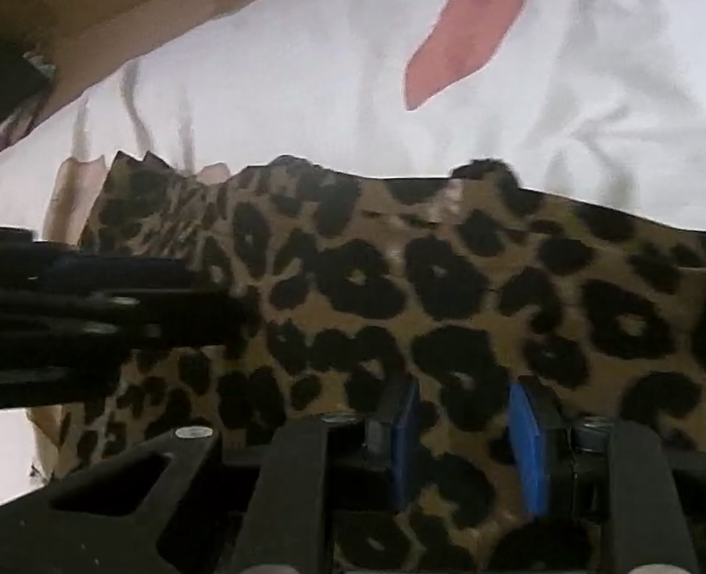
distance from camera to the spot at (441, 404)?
Approx. 185 millimeters.
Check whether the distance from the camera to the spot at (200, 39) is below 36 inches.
Yes.
